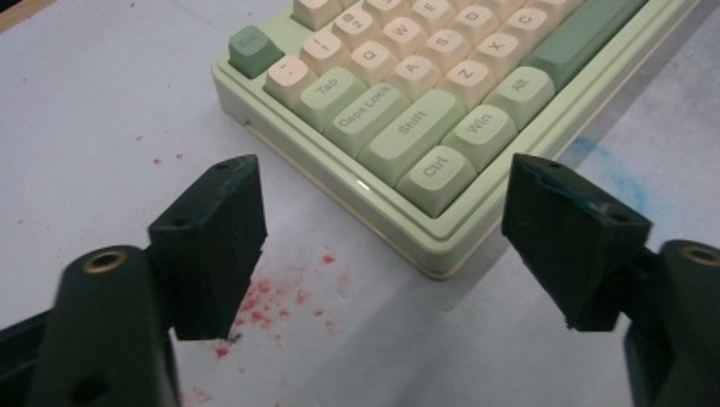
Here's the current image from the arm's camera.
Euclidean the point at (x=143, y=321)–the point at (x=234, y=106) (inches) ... 5.6
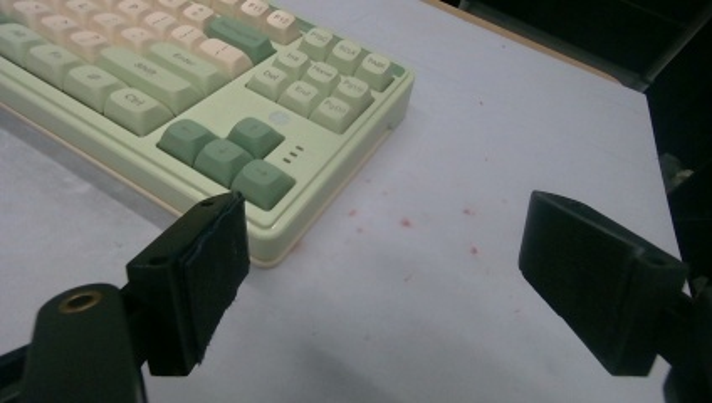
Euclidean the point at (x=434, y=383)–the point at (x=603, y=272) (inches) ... 3.3
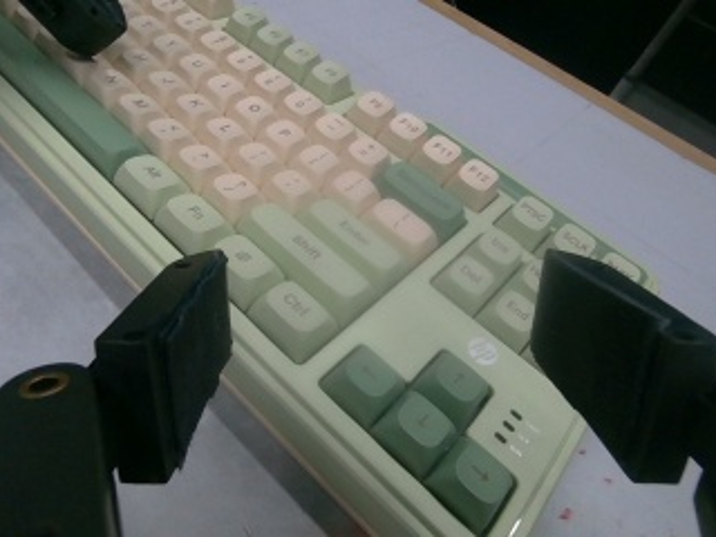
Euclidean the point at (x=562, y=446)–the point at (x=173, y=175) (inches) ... 5.9
